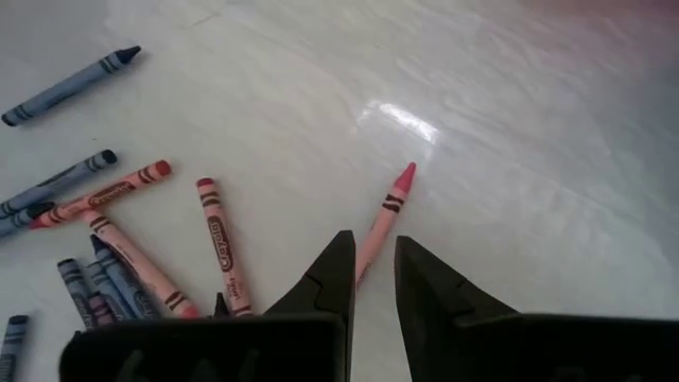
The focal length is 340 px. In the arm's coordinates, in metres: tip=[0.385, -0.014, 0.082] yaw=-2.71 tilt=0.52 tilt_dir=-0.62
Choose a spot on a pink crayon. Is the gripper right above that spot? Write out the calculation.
Pink crayon: pixel (368, 250)
Going straight down, the gripper lands at: (396, 240)
Gap right in the picture ≈ -0.013 m
Gap up in the picture ≈ -0.005 m
Picture right, in the arm's axes = (cos(yaw), sin(yaw)) = (cos(-2.71), sin(-2.71)) = (-0.908, -0.418)
Picture up, in the arm's axes = (-sin(yaw), cos(yaw)) = (0.418, -0.908)
Move = gap right × picture right + gap up × picture up = -0.013 × (-0.908, -0.418) + (-0.005) × (0.418, -0.908) = (0.010, 0.010) m
Goal = tip + move = (0.385, -0.014) + (0.010, 0.010) = (0.395, -0.004) m
Distance to move = √(0.010² + 0.010²) = 0.014 m
Lined up (within 0.02 m)? 0.014 < 0.02, so yes
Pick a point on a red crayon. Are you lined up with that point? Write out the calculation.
Red crayon: pixel (140, 179)
Going straight down, the gripper lands at: (396, 240)
Gap right in the picture ≈ -0.136 m
Gap up in the picture ≈ 0.031 m
Picture right, in the arm's axes = (cos(yaw), sin(yaw)) = (cos(-2.71), sin(-2.71)) = (-0.908, -0.418)
Picture up, in the arm's axes = (-sin(yaw), cos(yaw)) = (0.418, -0.908)
Move = gap right × picture right + gap up × picture up = -0.136 × (-0.908, -0.418) + 0.031 × (0.418, -0.908) = (0.136, 0.029) m
Goal = tip + move = (0.385, -0.014) + (0.136, 0.029) = (0.521, 0.015) m
Distance to move = √(0.136² + 0.029²) = 0.139 m
Lined up (within 0.02 m)? 0.139 ≥ 0.02, so no
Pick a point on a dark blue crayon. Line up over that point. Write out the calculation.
Dark blue crayon: pixel (119, 58)
Going straight down, the gripper lands at: (396, 240)
Gap right in the picture ≈ -0.155 m
Gap up in the picture ≈ 0.101 m
Picture right, in the arm's axes = (cos(yaw), sin(yaw)) = (cos(-2.71), sin(-2.71)) = (-0.908, -0.418)
Picture up, in the arm's axes = (-sin(yaw), cos(yaw)) = (0.418, -0.908)
Move = gap right × picture right + gap up × picture up = -0.155 × (-0.908, -0.418) + 0.101 × (0.418, -0.908) = (0.183, -0.027) m
Goal = tip + move = (0.385, -0.014) + (0.183, -0.027) = (0.568, -0.041) m
Distance to move = √(0.183² + (-0.027)²) = 0.185 m
Lined up to begin with (within 0.02 m)? 0.185 ≥ 0.02, so no
